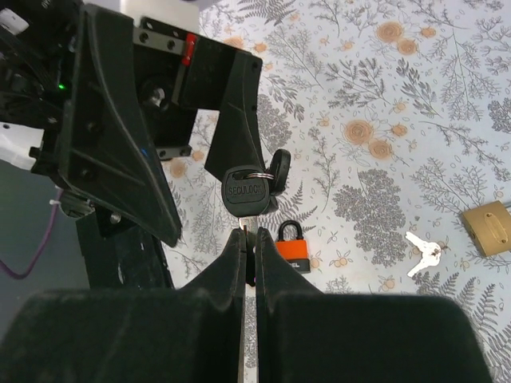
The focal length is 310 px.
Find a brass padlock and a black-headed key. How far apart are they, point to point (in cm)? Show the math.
Brass padlock: pixel (489, 228), depth ≈ 36.3 cm
Black-headed key: pixel (246, 195), depth ≈ 13.9 cm
Gap across the image ≈ 28.0 cm
Depth gap = 36.3 − 13.9 = 22.4 cm
Total distance = √(gap across the image² + depth gap²) = √(28.0² + 22.4²) = 35.9 cm
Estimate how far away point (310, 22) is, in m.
0.534
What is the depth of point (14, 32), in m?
0.191
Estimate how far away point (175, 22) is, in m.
0.202
